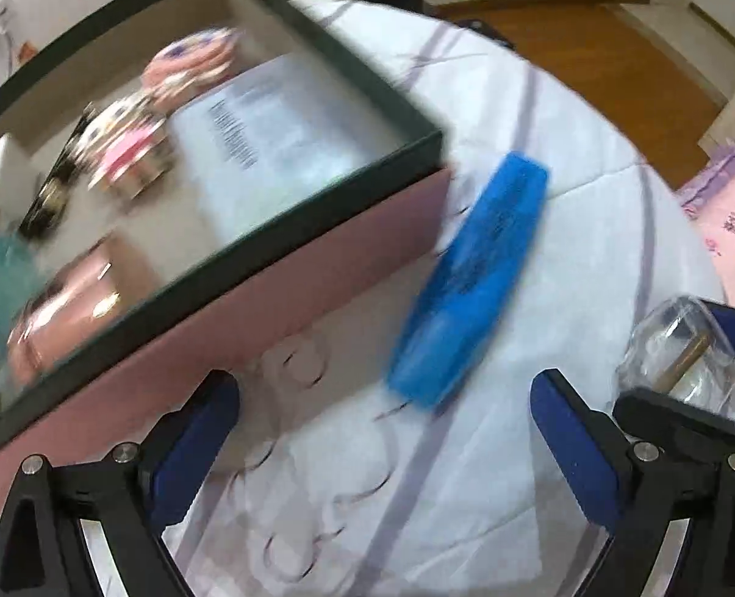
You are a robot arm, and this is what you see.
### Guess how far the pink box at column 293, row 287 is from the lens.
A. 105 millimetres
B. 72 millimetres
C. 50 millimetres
A. 105 millimetres

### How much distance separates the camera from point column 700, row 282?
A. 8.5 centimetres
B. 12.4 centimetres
B. 12.4 centimetres

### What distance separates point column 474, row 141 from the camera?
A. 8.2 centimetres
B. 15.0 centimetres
B. 15.0 centimetres

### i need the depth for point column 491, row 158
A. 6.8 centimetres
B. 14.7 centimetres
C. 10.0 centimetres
B. 14.7 centimetres

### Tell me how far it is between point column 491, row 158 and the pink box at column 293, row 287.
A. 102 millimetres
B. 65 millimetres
A. 102 millimetres

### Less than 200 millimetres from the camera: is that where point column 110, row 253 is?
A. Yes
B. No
A. Yes

